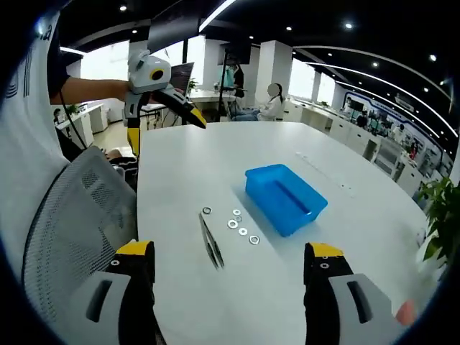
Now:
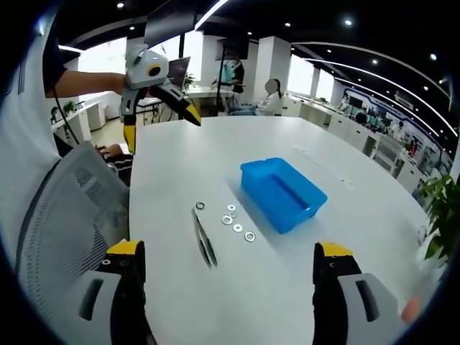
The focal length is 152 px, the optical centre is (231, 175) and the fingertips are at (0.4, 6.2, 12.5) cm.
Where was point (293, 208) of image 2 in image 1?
[295, 212]
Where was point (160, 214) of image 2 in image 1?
[168, 217]
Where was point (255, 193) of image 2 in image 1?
[259, 198]
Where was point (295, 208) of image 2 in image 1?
[297, 212]
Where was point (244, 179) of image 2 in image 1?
[249, 185]
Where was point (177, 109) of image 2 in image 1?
[181, 113]
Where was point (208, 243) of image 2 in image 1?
[215, 245]
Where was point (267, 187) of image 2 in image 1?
[270, 193]
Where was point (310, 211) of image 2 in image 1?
[311, 216]
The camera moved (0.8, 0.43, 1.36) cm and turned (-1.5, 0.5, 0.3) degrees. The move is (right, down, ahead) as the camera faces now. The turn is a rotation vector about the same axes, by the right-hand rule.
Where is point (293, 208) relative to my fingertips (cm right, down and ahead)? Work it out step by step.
Same point in image 1: (295, 212)
Lens distortion: small
With the camera's turn undone = (295, 212) rotated by (1.5, -0.5, -0.3) degrees = (293, 207)
Parallax in y = 207 - 208 = -1 px, too small to triangulate
Estimated depth: about 30.7 cm
Right of the camera: about 13.5 cm
Down from the camera: about 7.0 cm
From the fingertips = (right, down, depth) - fingertips = (13.5, 7.0, 30.7) - (0.4, 6.2, 12.5) = (13.1, 0.8, 18.2) cm
Between the fingers? no
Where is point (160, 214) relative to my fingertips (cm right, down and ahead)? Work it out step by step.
Same point in image 1: (168, 217)
Lens distortion: small
With the camera's turn undone = (168, 217) rotated by (1.5, -0.5, -0.3) degrees = (167, 213)
Parallax in x = 167 - 160 = 7 px, too small to triangulate
Estimated depth: about 26.0 cm
Right of the camera: about -13.4 cm
Down from the camera: about 7.3 cm
From the fingertips = (right, down, depth) - fingertips = (-13.4, 7.3, 26.0) - (0.4, 6.2, 12.5) = (-13.8, 1.1, 13.5) cm
Between the fingers? no
